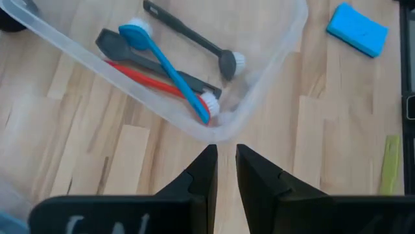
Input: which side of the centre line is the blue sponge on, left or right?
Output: right
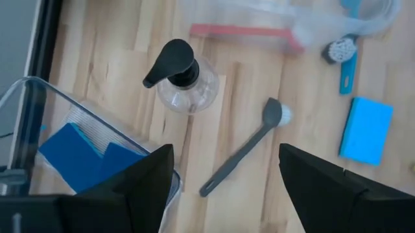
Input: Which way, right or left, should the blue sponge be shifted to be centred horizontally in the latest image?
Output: left
